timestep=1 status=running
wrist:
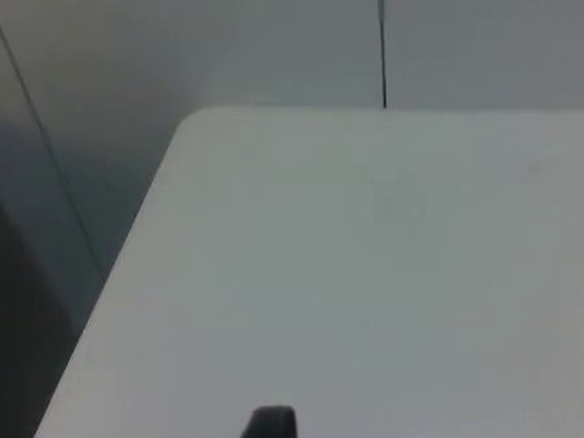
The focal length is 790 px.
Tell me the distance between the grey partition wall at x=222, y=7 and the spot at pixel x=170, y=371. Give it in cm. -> Somewhere around 36.6 centimetres.
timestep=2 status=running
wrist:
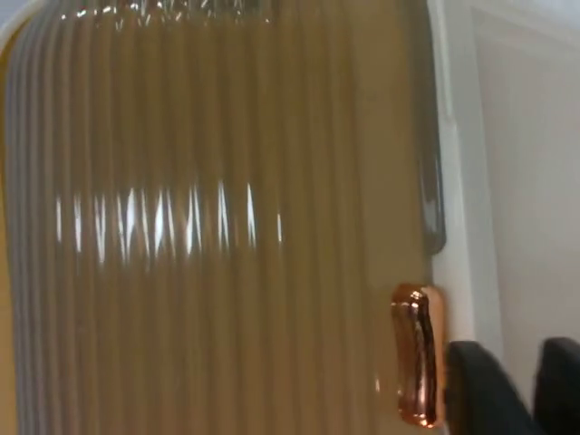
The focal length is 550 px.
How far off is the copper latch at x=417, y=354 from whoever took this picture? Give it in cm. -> 18.0 centimetres from the camera.
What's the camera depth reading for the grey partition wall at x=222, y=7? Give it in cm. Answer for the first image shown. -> 77.3 centimetres from the camera.
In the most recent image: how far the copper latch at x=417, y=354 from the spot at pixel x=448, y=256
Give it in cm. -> roughly 3.6 centimetres
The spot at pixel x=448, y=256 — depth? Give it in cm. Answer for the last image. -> 19.2 centimetres or so.
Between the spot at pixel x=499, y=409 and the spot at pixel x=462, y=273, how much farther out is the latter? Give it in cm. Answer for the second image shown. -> by 7.8 centimetres
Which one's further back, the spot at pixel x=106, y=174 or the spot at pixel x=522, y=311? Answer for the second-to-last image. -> I think the spot at pixel x=106, y=174.
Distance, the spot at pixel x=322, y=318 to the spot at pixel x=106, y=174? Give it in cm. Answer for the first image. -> Somewhere around 43.4 centimetres.
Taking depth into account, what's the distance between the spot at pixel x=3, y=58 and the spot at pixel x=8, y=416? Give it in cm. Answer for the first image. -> My estimate is 72.0 centimetres.
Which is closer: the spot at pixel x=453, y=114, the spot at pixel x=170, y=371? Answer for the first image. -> The closer one is the spot at pixel x=170, y=371.
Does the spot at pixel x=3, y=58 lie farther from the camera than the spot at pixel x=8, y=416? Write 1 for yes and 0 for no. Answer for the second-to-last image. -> 0
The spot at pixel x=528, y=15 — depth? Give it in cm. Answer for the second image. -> That's 29.3 centimetres.
